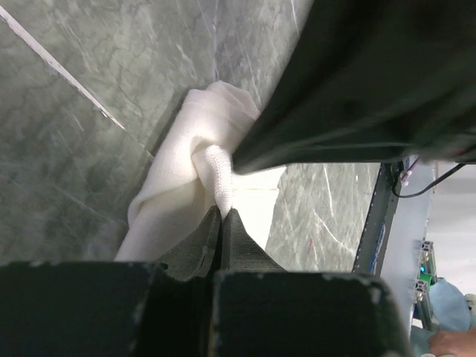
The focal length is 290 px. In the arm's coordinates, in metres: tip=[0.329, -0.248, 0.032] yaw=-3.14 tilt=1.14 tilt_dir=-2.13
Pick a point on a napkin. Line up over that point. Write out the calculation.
Napkin: pixel (178, 171)
Spot straight below the gripper: (197, 211)
Gap right in the picture: about -0.023 m
Gap up in the picture: about 0.022 m
Picture right, in the arm's axes = (cos(yaw), sin(yaw)) = (cos(-3.14), sin(-3.14)) = (-1.000, -0.002)
Picture up, in the arm's axes = (-sin(yaw), cos(yaw)) = (0.002, -1.000)
Move = gap right * picture right + gap up * picture up = -0.023 * (-1.000, -0.002) + 0.022 * (0.002, -1.000) = (0.023, -0.022) m
Goal = tip + move = (0.329, -0.248) + (0.023, -0.022) = (0.352, -0.270) m
Distance to move = sqrt(0.023^2 + (-0.022)^2) = 0.032 m
Already lined up (within 0.02 m)? 0.032 >= 0.02, so no
